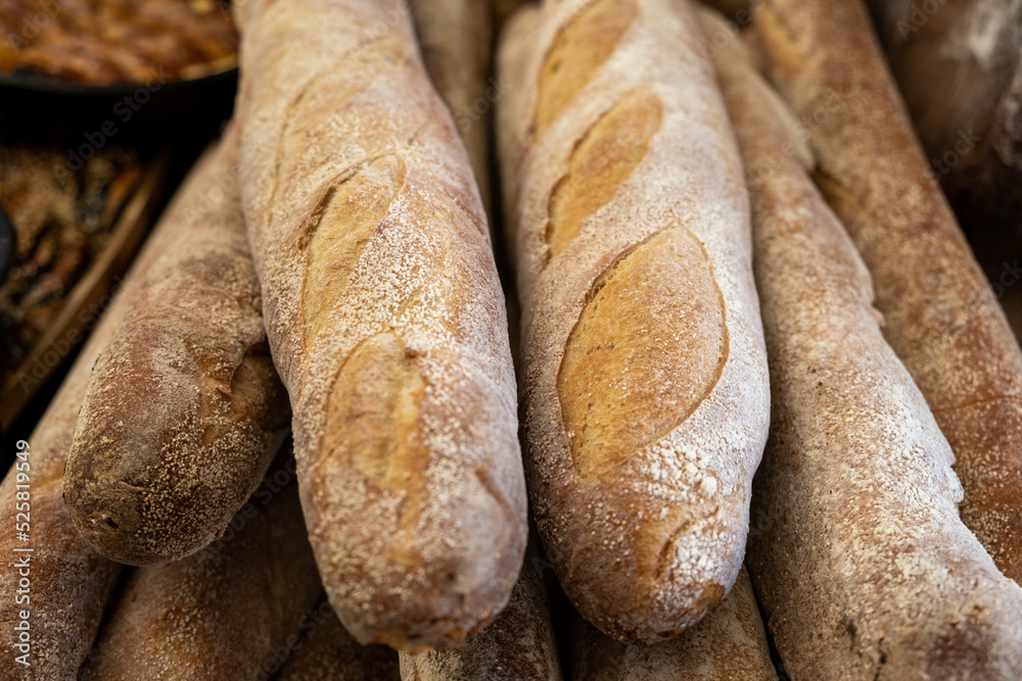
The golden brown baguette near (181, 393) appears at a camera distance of 32.3 centimetres.
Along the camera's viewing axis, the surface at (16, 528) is 33.6 centimetres out.
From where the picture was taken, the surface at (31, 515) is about 34.1 centimetres away.
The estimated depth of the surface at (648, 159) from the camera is 38.0 centimetres.
